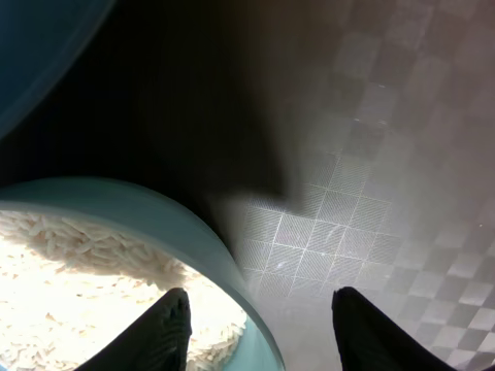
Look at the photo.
(1) how far sideways is the light blue cup seen at (143, 210) from the tool tip
Roughly is fine. Tell me briefly.
Solution: Looks like 0.03 meters left.
(2) Where along the depth axis is the light blue cup seen at (143, 210), counting from the camera? Roughly is fine. Tell me briefly.
Solution: Depth: 0.09 meters.
